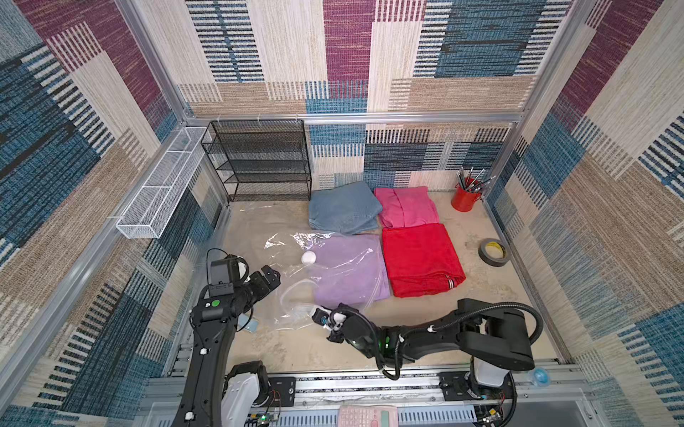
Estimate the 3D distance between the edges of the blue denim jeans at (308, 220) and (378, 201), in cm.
29.5
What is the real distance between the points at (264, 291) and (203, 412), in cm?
31.4
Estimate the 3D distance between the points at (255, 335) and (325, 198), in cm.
58.1
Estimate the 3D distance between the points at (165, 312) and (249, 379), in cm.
41.8
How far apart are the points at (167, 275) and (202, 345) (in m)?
0.502
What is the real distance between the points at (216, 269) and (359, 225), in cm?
59.1
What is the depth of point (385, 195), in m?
1.167
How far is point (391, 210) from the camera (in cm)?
109.0
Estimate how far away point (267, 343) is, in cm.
85.0
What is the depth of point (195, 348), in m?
0.476
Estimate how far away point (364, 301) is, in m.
0.851
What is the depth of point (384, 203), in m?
1.117
